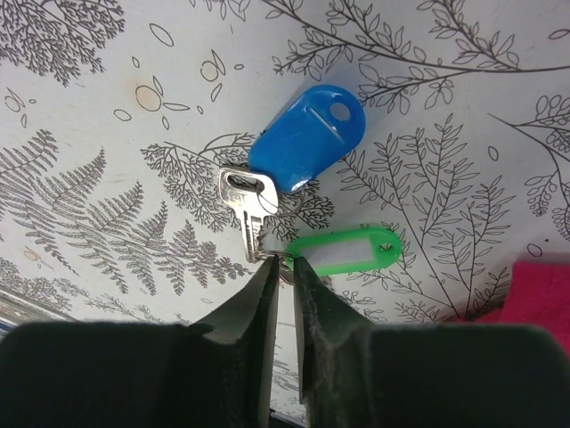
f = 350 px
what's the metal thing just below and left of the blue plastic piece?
a silver key

At what distance from the camera does the surface at column 451, row 144 appear? Answer in inches.
approx. 4.2 inches

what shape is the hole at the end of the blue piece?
round

What is the depth value of the surface at column 110, row 190? Answer in inches.
approx. 5.9 inches

Is the surface at column 445, row 147 in excess of 3 inches from the lens?
yes

Is the keys at column 303, row 143 nearer the camera than the surface at column 53, row 144, or is it the reverse?
the keys at column 303, row 143

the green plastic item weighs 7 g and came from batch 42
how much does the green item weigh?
7 g

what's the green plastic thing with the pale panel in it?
It's a green key tag with a label window.

